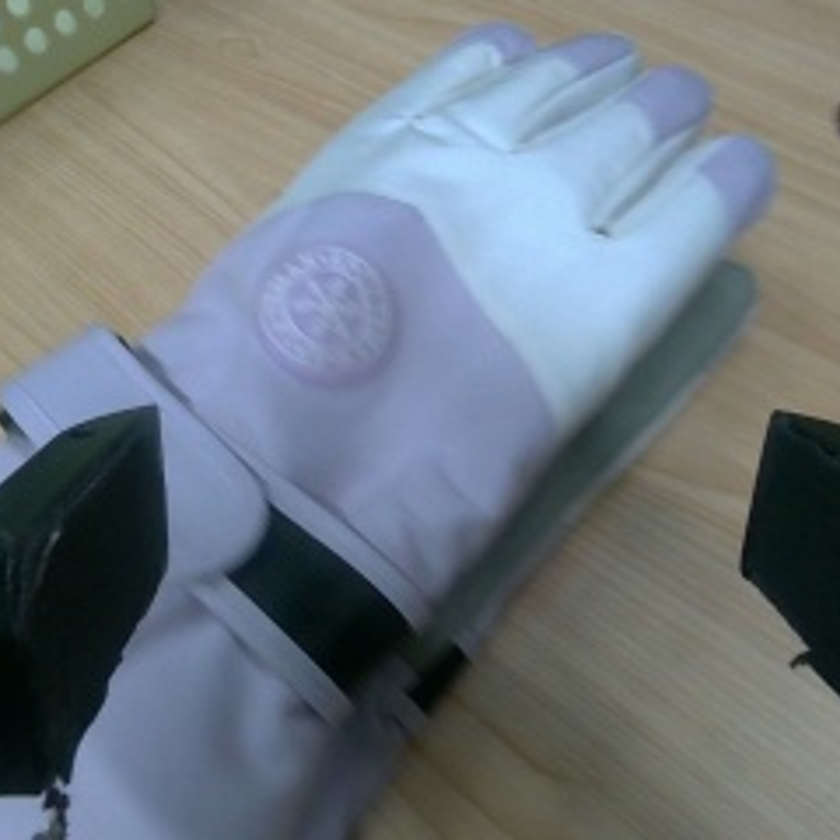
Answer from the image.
Question: is the round embossed badge too wide for a gripper opening of 2 inches?
Answer: No

Question: i want the round embossed badge near (327, 313) where the white-and-lilac glove near (411, 330) is. how far left/right, up/down and forward/back in camera terms?
Answer: Right 0.7 inches, down 0.1 inches, forward 0.1 inches

